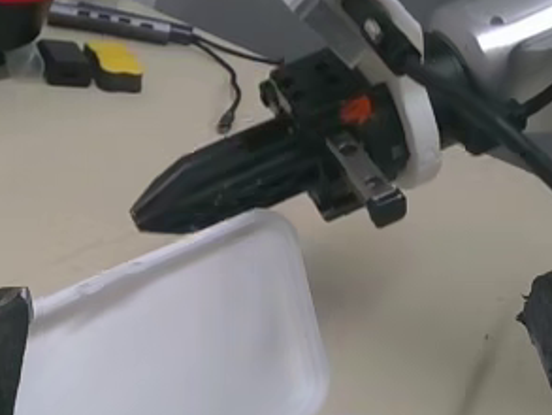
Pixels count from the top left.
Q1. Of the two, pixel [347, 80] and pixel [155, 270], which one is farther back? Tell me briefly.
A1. It would be pixel [347, 80].

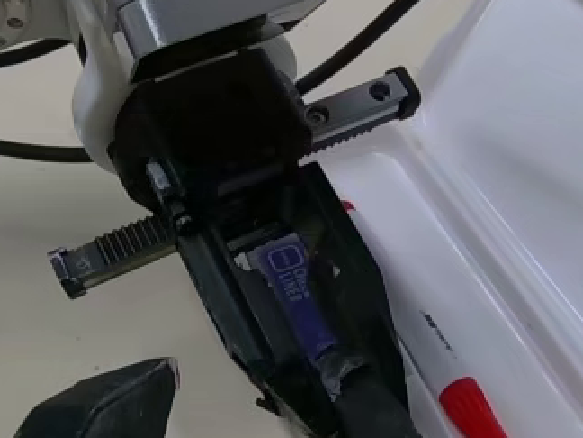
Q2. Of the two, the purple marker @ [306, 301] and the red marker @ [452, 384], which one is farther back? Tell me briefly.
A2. It would be the red marker.

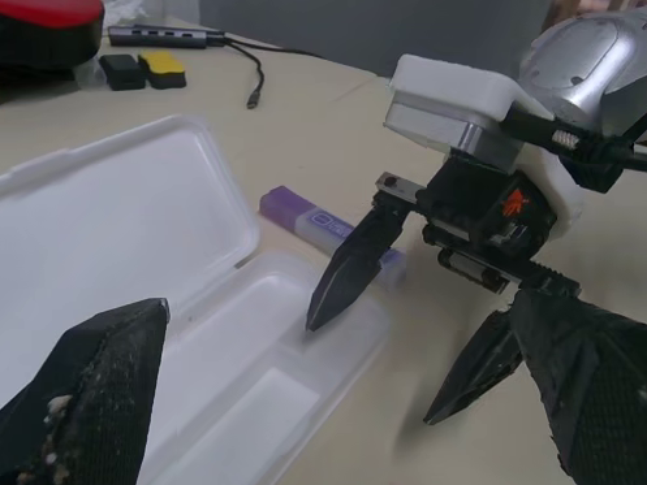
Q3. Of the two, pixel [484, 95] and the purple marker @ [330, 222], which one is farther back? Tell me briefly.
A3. It would be the purple marker @ [330, 222].

